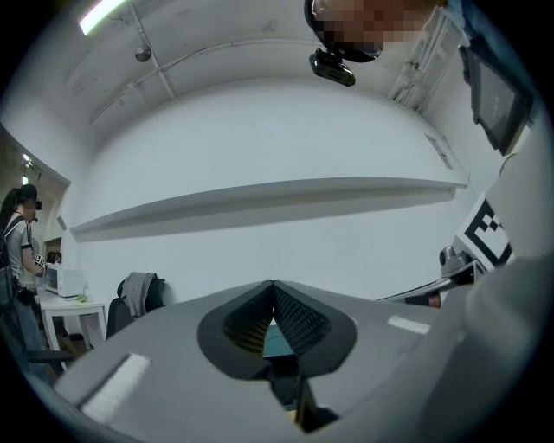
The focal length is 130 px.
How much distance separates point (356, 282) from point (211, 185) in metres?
0.944

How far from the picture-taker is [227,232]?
2.350ft

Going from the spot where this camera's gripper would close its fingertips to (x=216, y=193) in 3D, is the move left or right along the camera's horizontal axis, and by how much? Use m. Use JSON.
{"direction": "left", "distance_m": 0.322}

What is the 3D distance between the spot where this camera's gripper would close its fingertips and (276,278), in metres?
0.582

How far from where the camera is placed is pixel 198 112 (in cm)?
88.3

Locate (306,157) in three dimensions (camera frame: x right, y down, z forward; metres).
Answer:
(0.171, -0.353, 0.678)

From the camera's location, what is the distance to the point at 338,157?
687mm

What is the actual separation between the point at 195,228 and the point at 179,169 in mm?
383

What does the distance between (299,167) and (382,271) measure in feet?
2.603

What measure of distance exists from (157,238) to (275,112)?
1.248 metres

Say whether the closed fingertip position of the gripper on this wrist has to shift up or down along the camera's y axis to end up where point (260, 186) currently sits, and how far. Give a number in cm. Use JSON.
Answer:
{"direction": "up", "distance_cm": 22.8}

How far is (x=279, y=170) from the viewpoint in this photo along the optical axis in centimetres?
64.5

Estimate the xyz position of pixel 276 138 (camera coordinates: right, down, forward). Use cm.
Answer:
(0.2, -51.5, 73.0)

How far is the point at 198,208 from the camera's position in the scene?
761 millimetres

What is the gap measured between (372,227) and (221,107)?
1530 millimetres

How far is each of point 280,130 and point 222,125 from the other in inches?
16.89

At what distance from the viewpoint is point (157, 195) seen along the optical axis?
0.604m

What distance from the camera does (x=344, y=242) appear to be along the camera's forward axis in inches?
27.62

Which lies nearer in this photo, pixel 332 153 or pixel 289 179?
pixel 289 179

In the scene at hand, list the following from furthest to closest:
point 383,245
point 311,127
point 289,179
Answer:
point 311,127 → point 383,245 → point 289,179

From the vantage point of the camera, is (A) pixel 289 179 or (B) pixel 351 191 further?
(B) pixel 351 191

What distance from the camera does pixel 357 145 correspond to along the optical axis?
0.736 m

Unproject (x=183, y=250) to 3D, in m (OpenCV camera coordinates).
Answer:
(-0.557, 0.178, 0.675)

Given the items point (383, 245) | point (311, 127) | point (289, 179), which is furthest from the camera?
point (311, 127)

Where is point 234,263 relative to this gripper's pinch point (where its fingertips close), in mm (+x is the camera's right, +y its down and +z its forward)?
(-233, 176, 551)

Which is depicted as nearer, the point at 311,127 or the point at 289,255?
the point at 289,255

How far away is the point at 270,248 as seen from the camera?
689mm
